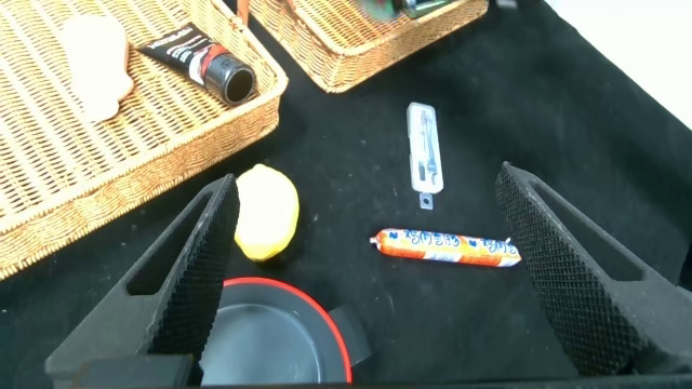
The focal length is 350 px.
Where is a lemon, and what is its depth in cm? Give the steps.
Pixel: (267, 219)
Edges: (265, 260), (269, 168)
Apparent size = sqrt((269 - 265)^2 + (260 - 168)^2) = 92 px
True size ≈ 8.1 cm
Depth = focal length * true size / apparent size = 350 * 8.1 / 92 = 30.8 cm
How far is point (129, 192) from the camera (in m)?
0.300
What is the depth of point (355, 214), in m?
0.379
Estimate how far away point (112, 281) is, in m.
0.293
